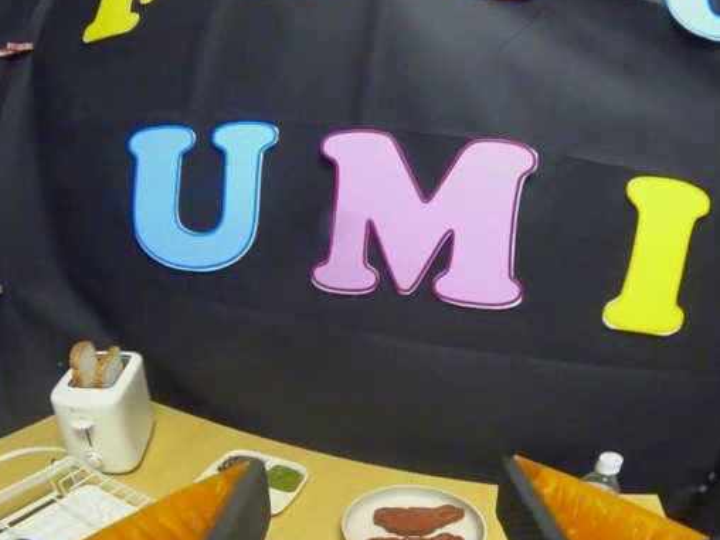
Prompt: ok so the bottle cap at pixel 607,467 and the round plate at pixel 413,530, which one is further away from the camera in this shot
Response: the round plate

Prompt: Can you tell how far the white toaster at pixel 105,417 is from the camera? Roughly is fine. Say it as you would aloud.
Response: fifty-seven centimetres

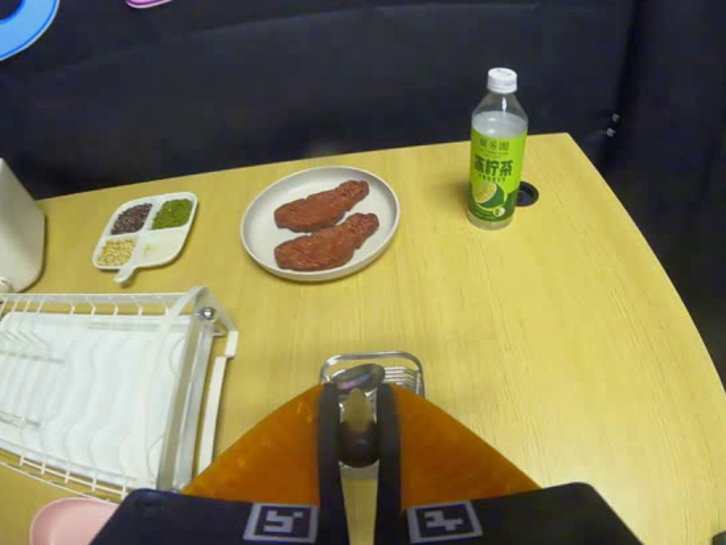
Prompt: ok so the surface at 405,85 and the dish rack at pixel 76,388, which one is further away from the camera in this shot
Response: the surface at 405,85

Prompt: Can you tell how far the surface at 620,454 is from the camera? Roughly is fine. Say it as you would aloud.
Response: thirty centimetres

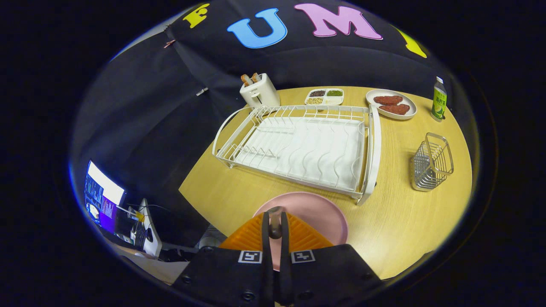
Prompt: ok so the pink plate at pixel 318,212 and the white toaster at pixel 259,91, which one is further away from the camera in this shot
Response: the white toaster

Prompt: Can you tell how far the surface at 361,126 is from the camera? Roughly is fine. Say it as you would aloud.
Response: thirty-three centimetres

